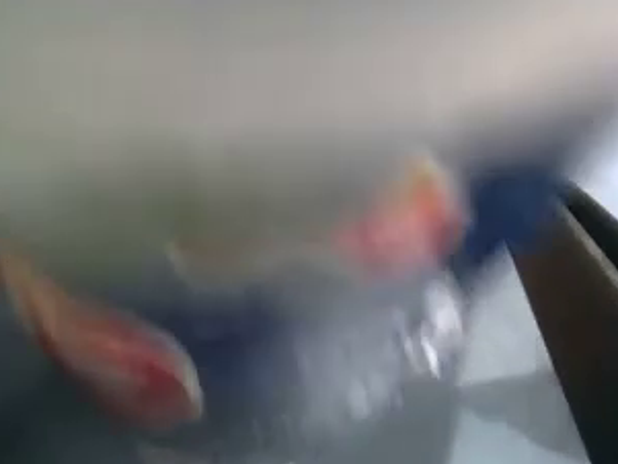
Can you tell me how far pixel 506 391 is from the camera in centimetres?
22.7

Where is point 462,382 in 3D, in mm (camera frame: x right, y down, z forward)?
(46, 47, 226)

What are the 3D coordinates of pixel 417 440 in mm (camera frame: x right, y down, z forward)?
(31, 62, 216)

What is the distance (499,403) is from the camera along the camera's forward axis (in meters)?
0.23

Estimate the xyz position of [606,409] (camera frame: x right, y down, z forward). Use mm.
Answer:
(40, 24, 103)

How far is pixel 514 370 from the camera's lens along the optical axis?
23.1 cm

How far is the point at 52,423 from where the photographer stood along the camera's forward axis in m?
0.20

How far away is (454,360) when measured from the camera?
230 millimetres

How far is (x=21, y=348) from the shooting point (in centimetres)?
20.8

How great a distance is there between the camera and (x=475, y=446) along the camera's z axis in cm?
21.8

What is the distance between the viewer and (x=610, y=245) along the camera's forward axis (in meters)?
0.10

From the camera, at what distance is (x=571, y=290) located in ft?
0.36
